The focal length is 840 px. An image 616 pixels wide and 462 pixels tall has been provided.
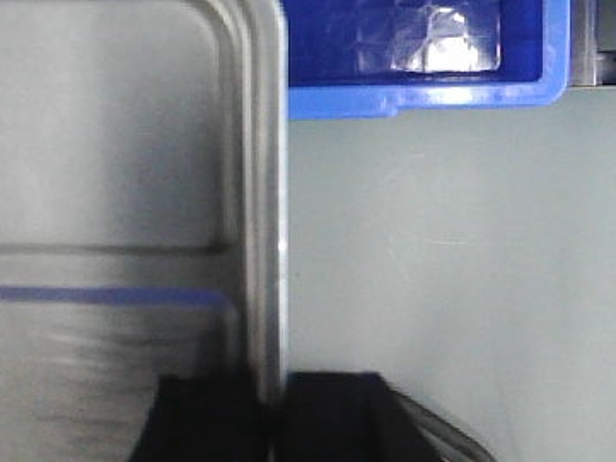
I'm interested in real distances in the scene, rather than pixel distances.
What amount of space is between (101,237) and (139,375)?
0.88 inches

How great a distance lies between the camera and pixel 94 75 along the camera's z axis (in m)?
0.12

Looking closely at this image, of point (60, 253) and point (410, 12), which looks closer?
point (60, 253)

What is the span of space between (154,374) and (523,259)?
32.68 inches

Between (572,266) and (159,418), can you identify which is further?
(572,266)

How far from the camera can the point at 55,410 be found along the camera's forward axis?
132 mm

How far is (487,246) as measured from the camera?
91.8cm

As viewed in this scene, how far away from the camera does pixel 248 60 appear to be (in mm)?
118

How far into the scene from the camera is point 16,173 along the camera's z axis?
4.88 inches

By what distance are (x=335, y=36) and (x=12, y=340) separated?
0.68 metres

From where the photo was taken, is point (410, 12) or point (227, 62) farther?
point (410, 12)

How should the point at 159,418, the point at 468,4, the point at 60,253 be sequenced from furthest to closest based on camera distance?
the point at 468,4 → the point at 60,253 → the point at 159,418

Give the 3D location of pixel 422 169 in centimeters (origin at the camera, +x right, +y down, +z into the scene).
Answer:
(12.0, -6.5, 89.3)

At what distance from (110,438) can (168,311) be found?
2.3cm

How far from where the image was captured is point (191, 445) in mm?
96

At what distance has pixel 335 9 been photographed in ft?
2.50

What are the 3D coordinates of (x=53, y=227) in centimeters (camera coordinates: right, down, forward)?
(-3.8, -0.1, 12.6)

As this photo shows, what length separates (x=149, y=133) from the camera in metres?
0.12

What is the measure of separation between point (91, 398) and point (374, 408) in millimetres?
50

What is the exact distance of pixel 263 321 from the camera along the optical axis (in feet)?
0.41

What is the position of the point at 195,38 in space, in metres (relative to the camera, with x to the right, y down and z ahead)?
(-0.016, -0.027, 0.119)

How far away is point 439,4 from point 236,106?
681mm

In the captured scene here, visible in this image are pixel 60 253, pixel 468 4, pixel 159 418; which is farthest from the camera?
pixel 468 4
